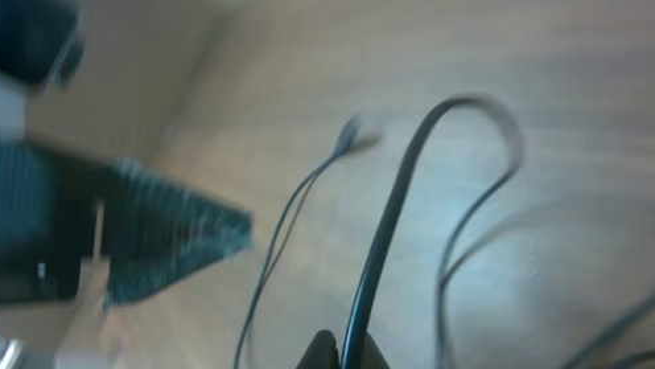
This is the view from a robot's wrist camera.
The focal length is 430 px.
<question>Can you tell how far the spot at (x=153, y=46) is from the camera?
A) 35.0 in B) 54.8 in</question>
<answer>A</answer>
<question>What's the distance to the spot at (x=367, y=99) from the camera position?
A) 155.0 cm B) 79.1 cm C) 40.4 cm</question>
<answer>C</answer>
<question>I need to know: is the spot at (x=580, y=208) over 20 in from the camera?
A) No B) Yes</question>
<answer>A</answer>
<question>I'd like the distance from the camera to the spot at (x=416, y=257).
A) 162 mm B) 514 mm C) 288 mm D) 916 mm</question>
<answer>C</answer>
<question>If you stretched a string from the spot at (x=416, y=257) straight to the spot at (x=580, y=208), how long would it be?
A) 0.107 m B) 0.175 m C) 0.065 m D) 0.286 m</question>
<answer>A</answer>
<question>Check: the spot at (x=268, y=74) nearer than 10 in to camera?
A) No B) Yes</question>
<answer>A</answer>
